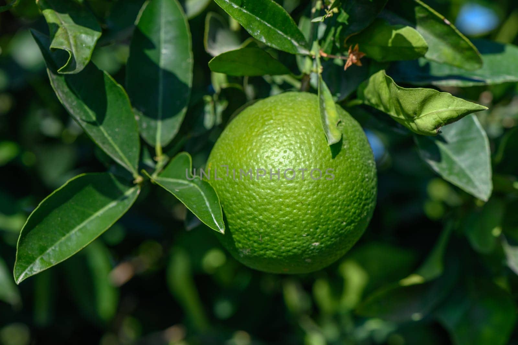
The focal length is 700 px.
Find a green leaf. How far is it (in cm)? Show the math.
Location: (97, 108)
Opposite edges: (33, 30), (137, 175)
Span in the image = √((137 - 33)² + (175 - 30)²) = 178 px
Actual span ≈ 7.9 cm
Distance = focal length · actual span / span in the image = 700 · 7.9 / 178 = 31.1 cm
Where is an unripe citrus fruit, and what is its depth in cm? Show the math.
Location: (282, 190)
Opposite edges: (275, 95), (307, 271)
Span in the image = √((307 - 275)² + (271 - 95)²) = 179 px
Actual span ≈ 7.2 cm
Distance = focal length · actual span / span in the image = 700 · 7.2 / 179 = 28.2 cm
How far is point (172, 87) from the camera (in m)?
0.331
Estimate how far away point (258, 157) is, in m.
0.281
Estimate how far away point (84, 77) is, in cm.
30.5
